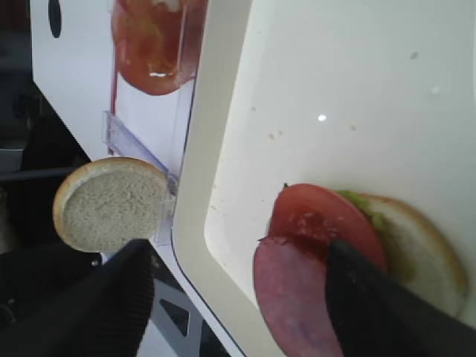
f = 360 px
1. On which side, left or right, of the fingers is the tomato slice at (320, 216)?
Looks like right.
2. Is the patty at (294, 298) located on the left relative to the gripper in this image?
No
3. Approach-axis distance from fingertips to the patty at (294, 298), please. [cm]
2.4 cm or so.
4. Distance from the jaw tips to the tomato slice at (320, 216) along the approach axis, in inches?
1.4 in ahead.
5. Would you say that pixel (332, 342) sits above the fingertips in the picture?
No.
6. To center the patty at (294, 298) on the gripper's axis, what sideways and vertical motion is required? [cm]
Move 2.3 cm right and 3.4 cm down.
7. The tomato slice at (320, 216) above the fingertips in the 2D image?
Yes.
